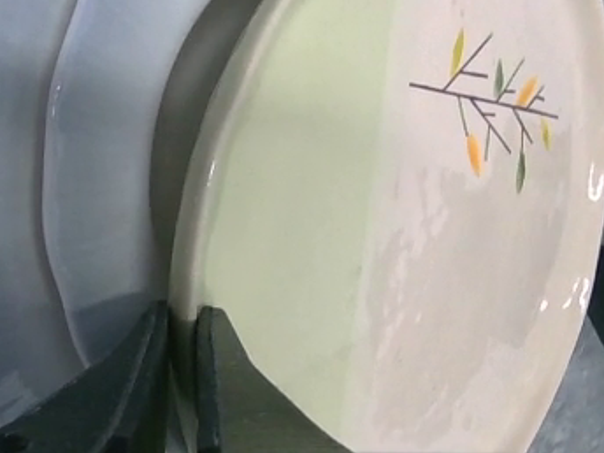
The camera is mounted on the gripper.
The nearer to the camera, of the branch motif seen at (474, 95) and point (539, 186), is the branch motif seen at (474, 95).
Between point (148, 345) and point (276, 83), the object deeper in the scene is point (276, 83).
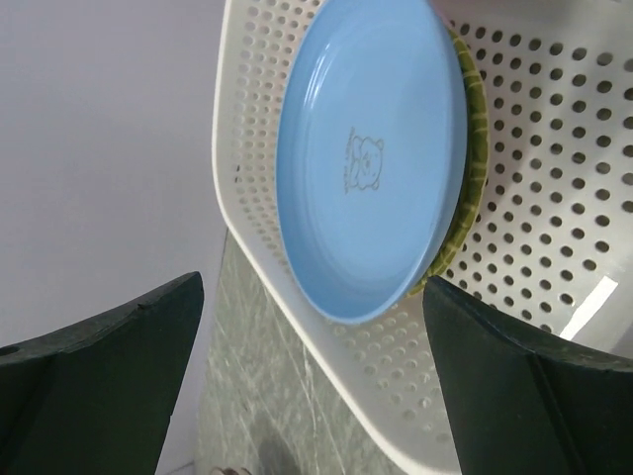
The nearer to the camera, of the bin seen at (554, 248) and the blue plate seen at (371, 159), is the bin.
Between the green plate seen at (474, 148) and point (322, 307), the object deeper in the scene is point (322, 307).
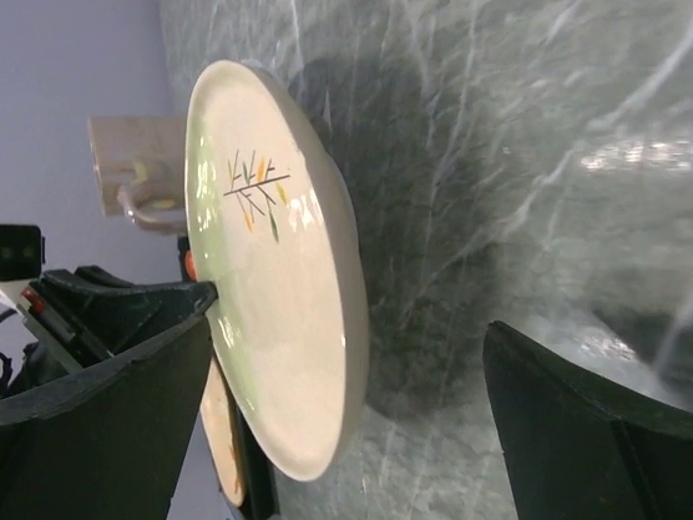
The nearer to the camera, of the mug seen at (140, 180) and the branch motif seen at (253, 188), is the branch motif.
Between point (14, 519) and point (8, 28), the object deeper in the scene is point (8, 28).
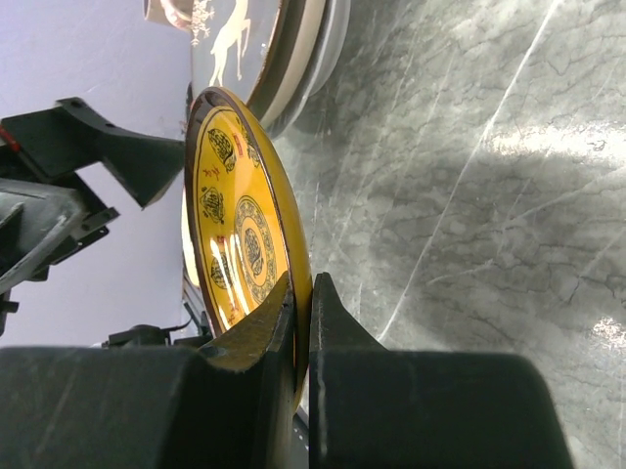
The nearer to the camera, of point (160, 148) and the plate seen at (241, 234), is the plate seen at (241, 234).
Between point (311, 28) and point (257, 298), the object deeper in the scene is point (311, 28).
